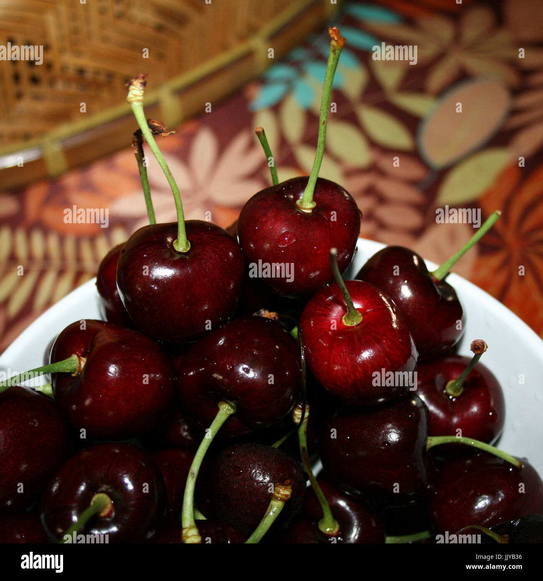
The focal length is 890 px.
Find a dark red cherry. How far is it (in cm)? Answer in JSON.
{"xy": [358, 345], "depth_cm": 18.1}
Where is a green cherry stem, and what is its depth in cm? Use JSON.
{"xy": [322, 118], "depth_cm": 18.4}
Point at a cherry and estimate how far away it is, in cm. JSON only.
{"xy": [300, 220], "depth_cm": 18.8}
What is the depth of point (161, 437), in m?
0.207
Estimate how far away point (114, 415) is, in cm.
18.5
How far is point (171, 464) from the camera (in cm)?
19.9
